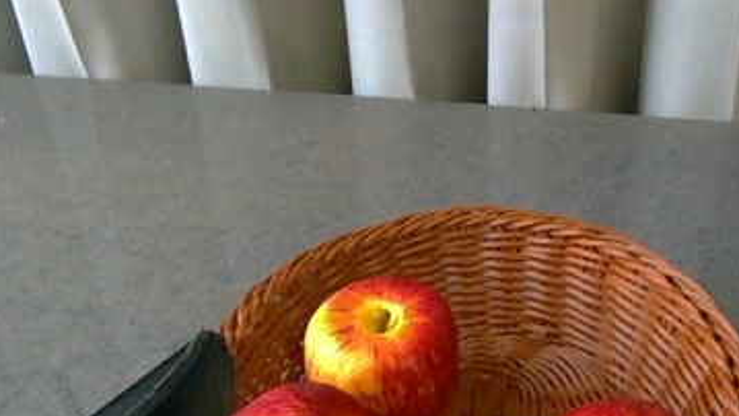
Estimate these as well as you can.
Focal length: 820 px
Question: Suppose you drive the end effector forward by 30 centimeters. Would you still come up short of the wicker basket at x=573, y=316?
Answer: nope

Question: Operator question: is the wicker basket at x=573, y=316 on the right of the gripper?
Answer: yep

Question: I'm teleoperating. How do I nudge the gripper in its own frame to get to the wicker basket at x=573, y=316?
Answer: right: 3.9 centimeters, down: 20.3 centimeters, forward: 26.1 centimeters

